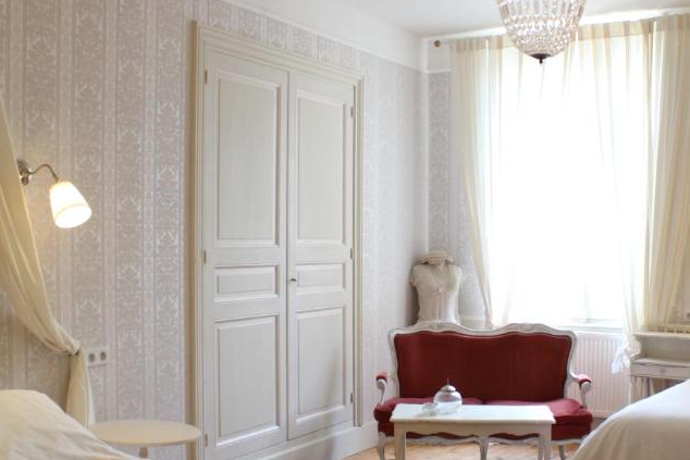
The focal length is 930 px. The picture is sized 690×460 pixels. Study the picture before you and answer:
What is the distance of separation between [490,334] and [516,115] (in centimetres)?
164

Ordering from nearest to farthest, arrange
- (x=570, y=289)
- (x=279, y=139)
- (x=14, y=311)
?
(x=14, y=311) → (x=279, y=139) → (x=570, y=289)

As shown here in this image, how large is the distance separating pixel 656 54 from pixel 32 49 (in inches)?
153

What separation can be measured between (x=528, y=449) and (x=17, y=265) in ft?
12.1

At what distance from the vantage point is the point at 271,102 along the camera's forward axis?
5441 millimetres

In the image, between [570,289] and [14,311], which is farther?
[570,289]

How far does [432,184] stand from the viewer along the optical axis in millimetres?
6982

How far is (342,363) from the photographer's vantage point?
19.9 feet

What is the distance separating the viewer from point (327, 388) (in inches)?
233

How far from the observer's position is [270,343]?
5.42m

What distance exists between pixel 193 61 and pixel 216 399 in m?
1.78

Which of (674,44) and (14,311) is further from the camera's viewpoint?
(674,44)

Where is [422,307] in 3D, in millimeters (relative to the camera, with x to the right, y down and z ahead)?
(559, 555, 6657)

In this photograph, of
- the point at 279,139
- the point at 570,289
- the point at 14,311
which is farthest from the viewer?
the point at 570,289

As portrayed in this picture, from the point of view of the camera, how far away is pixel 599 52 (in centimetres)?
625

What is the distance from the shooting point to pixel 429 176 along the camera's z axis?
6.99 m

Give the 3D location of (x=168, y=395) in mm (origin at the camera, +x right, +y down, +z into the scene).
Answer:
(-882, 830, 4730)

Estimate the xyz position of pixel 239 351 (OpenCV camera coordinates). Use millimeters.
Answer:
(-576, 673, 5185)

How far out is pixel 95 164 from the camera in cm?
436

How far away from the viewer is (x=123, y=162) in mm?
4512

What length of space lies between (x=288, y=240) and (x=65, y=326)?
169cm

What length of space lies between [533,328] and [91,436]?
3.17 meters
